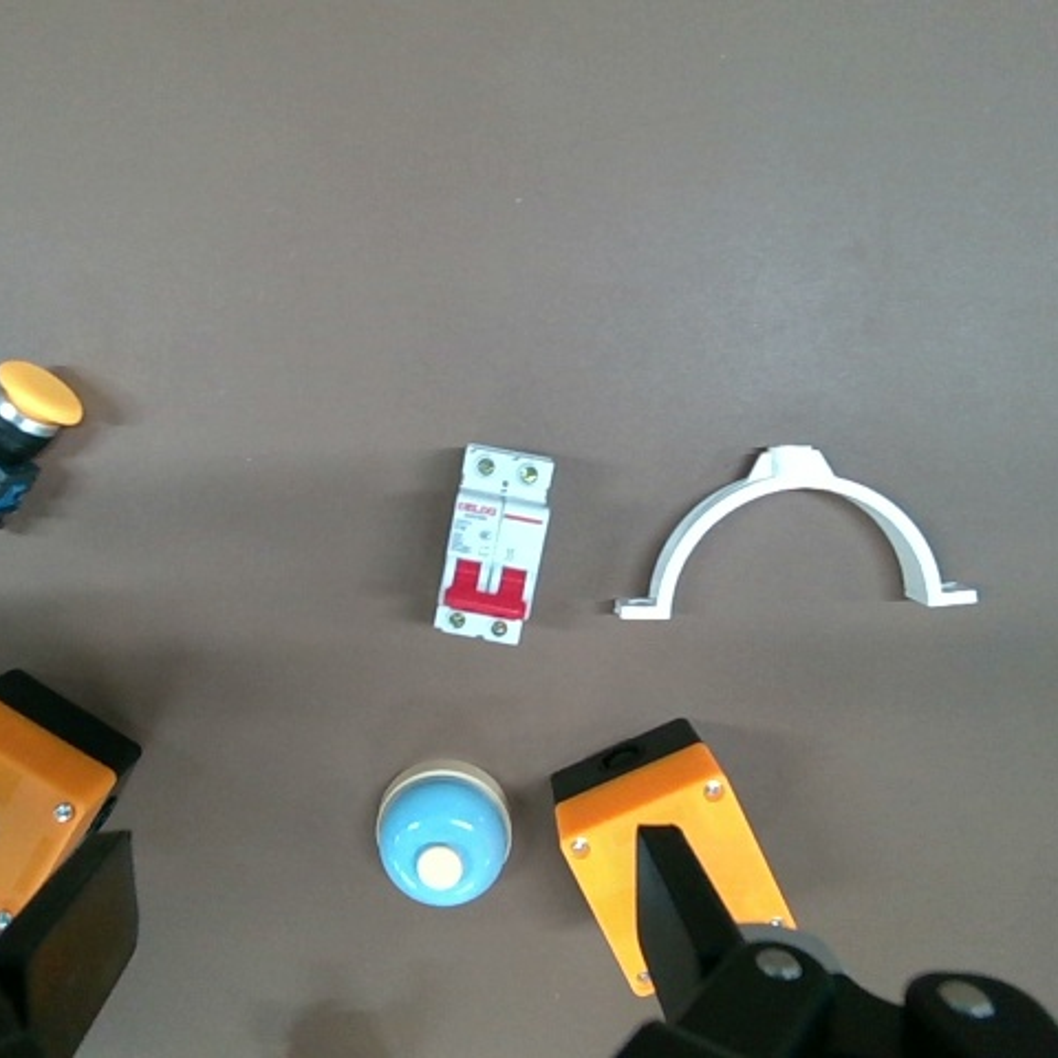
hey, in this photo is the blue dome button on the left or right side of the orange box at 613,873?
Left
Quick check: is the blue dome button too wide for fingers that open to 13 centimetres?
No
